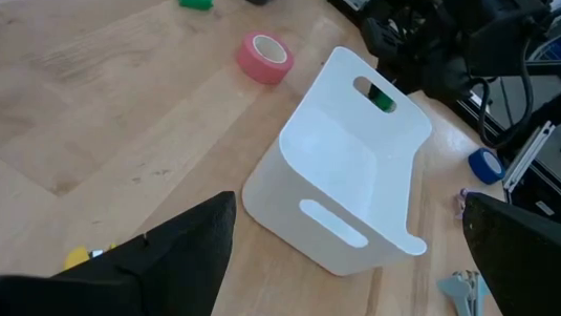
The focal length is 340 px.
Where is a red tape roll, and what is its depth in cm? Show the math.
Pixel: (264, 57)
Edges: (244, 38), (283, 77)
Size in pixels = √((283 − 244)² + (77 − 38)²) = 55 px
Real size ≈ 6.0 cm
Depth = focal length × real size ÷ size in pixels = 340 × 6.0 ÷ 55 = 37.1 cm
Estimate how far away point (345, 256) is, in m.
0.264
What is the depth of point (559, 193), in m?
0.698
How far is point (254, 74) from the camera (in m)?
0.371
